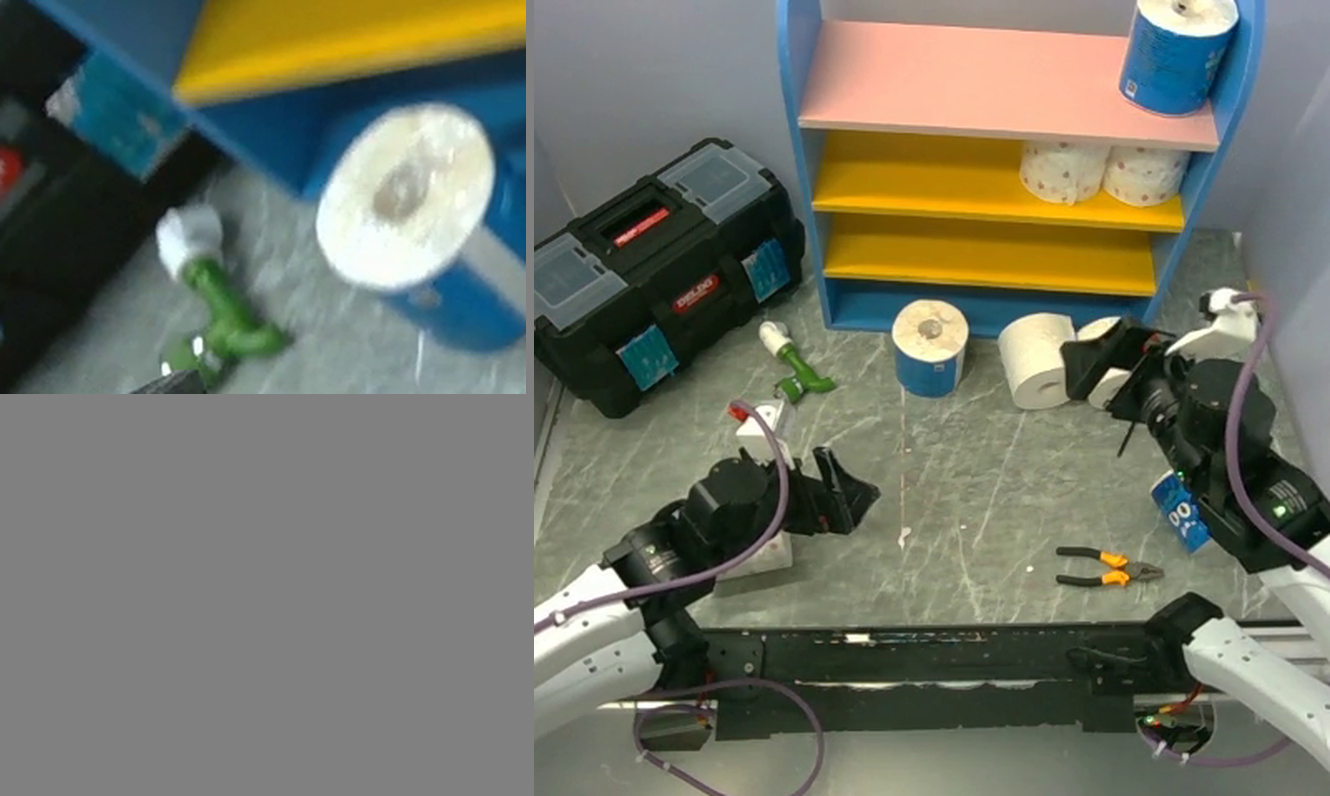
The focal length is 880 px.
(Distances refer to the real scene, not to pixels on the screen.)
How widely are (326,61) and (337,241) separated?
0.10m

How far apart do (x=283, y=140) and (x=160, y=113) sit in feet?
0.30

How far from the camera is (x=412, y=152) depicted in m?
0.48

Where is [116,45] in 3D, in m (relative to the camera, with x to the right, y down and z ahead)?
(-0.080, -0.087, 0.558)

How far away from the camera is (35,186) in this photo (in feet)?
2.26

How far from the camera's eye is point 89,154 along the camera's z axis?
0.68 metres

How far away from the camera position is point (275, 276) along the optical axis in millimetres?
656

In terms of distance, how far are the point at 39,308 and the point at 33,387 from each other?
0.08 meters

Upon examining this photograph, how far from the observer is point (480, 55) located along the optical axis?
0.61m

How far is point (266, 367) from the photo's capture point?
61.9 centimetres

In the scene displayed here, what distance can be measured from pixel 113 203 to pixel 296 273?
0.16 metres

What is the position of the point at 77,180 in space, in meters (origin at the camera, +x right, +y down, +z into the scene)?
(-0.127, -0.010, 0.689)

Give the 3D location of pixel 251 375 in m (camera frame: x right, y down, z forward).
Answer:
(-0.007, 0.124, 0.624)

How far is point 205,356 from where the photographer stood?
2.042ft

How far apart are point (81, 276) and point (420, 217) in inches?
14.79

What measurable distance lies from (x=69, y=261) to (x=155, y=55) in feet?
0.73

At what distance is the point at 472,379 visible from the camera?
504mm

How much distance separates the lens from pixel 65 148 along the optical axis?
67.6 centimetres
